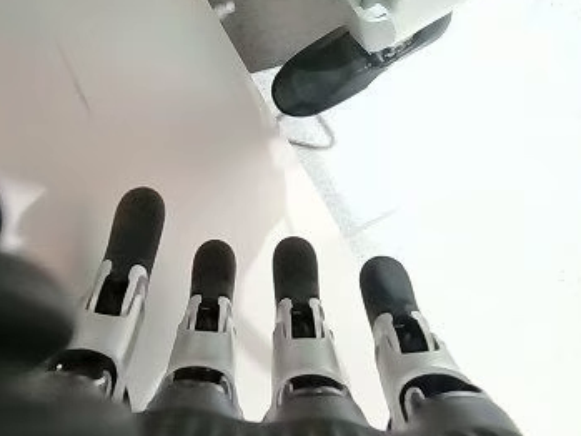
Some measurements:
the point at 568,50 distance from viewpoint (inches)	19.9
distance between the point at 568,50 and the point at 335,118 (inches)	8.2
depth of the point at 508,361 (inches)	22.0
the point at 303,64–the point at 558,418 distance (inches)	18.1
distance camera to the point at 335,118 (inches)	21.2
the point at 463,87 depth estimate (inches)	20.5
